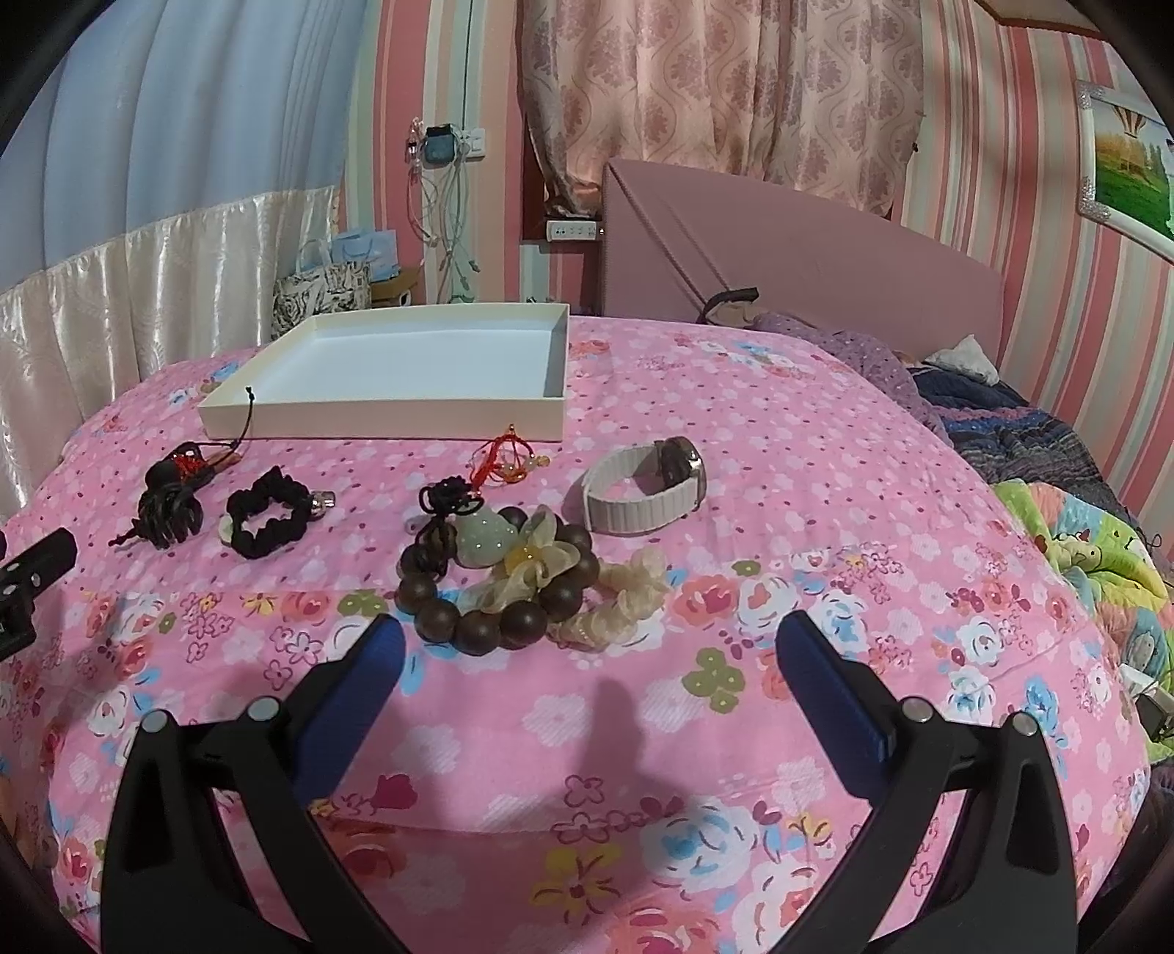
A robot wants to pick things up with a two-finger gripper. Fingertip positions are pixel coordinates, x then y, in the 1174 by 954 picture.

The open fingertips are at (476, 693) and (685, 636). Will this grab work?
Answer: No

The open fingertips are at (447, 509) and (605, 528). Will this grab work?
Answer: No

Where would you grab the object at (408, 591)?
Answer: [[495, 566], [668, 571]]

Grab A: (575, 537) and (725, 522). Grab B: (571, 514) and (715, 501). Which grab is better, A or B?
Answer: B

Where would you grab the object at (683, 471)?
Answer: [[568, 479], [719, 500]]

